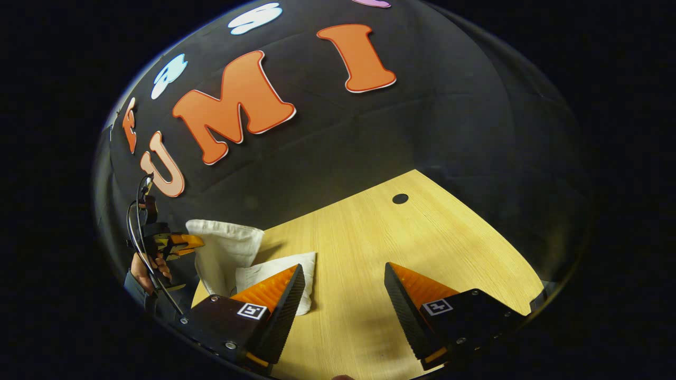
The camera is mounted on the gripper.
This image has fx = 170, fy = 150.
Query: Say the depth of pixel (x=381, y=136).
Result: 51.9 cm
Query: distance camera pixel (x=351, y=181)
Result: 62.6 cm
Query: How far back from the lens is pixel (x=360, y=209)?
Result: 58.3 cm
